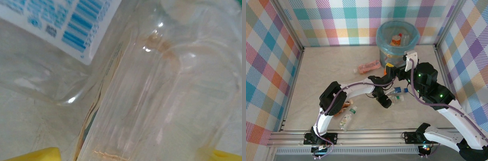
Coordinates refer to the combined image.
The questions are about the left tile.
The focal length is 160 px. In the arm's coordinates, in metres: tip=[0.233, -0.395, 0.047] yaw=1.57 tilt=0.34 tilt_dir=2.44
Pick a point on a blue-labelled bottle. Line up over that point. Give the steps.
Blue-labelled bottle: pixel (68, 24)
Going straight down, the gripper lands at: (118, 136)
Error right in the image ~ -0.025 m
Error up in the image ~ 0.065 m
Image right, in the arm's axes = (cos(yaw), sin(yaw)) = (cos(1.57), sin(1.57)) = (0.001, 1.000)
Image up, in the arm's axes = (-sin(yaw), cos(yaw)) = (-1.000, 0.001)
Move = error right * image right + error up * image up = -0.025 * (0.001, 1.000) + 0.065 * (-1.000, 0.001) = (-0.065, -0.025) m
New position = tip + move = (0.233, -0.395) + (-0.065, -0.025) = (0.168, -0.420) m
Distance to move = sqrt((-0.065)**2 + (-0.025)**2) = 0.070 m
Lined up already (within 0.02 m)? 0.070 >= 0.02, so no
